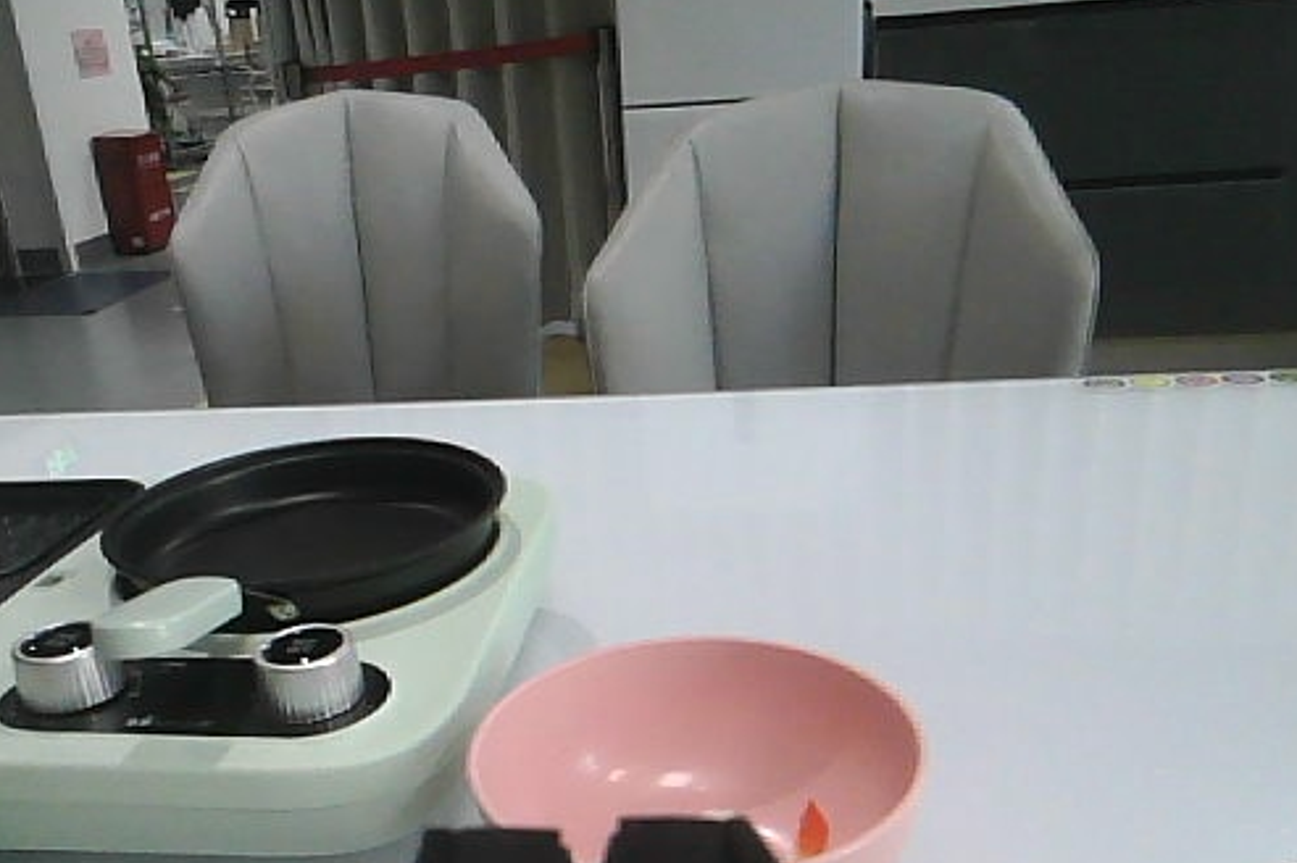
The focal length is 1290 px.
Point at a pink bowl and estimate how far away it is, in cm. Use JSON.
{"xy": [690, 727], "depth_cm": 43.3}
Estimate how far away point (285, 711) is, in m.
0.408
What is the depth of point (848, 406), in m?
0.851
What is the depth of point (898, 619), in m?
0.566
